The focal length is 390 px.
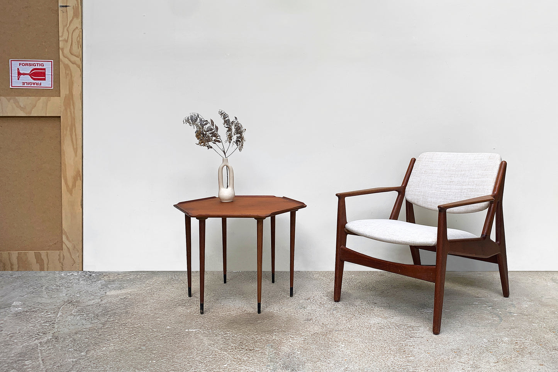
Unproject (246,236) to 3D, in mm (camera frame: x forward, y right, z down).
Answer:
(2889, -242, 375)

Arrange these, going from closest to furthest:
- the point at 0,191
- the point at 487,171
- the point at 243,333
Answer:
1. the point at 243,333
2. the point at 487,171
3. the point at 0,191

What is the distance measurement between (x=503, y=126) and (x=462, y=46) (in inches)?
25.5

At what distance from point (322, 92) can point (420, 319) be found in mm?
1630

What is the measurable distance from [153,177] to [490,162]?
2.23m

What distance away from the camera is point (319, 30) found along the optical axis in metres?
2.79

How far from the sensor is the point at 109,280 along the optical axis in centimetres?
266

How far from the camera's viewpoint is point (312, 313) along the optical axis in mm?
2168

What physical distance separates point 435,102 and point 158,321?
2.33 metres

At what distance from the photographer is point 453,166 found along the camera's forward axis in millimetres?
2441

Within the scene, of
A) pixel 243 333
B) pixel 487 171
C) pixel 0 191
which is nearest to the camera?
pixel 243 333

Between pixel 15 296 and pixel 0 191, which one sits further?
pixel 0 191

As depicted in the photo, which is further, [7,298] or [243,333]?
[7,298]

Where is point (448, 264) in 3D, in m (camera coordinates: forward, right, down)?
(2.91, 1.26, 0.58)

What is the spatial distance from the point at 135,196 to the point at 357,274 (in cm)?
171

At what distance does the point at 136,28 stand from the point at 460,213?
2495mm

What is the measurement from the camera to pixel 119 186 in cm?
284

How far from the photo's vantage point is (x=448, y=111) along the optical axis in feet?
9.34

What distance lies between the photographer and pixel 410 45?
2.80 meters

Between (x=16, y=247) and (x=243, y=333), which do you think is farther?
(x=16, y=247)

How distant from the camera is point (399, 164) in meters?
2.89

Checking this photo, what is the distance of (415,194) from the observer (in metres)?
2.52

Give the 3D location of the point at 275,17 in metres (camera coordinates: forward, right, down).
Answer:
(2.78, -0.02, -1.19)
